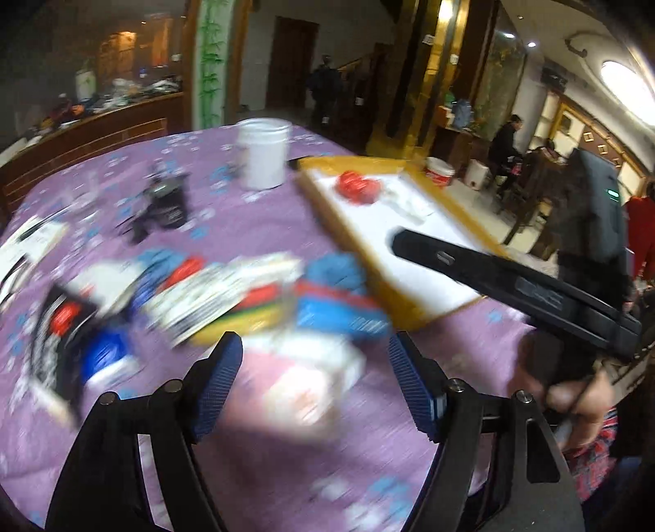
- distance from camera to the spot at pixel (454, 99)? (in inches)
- It's 73.1 inches away.
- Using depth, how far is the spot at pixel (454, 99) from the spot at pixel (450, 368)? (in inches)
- Just about 109.5 inches.
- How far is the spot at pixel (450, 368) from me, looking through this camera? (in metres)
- Around 0.208 metres.
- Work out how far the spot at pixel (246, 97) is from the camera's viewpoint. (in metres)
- Roughly 3.704 metres from the viewpoint.
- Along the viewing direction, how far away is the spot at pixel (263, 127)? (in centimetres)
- Somewhere near 34.5 centimetres.
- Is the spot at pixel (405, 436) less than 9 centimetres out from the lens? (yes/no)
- no
